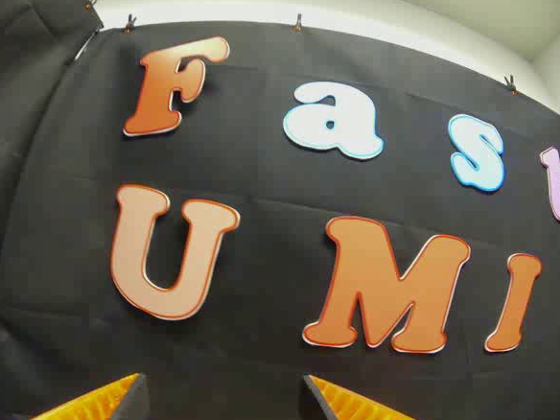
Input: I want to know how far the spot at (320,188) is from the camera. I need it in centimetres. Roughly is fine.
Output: roughly 57 cm
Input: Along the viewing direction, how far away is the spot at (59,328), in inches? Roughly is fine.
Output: roughly 21 in
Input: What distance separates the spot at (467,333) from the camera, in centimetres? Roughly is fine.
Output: roughly 53 cm
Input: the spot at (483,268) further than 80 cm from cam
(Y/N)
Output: N
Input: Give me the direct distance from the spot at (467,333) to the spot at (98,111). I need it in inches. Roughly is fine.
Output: roughly 40 in
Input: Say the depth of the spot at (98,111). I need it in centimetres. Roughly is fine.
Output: roughly 61 cm
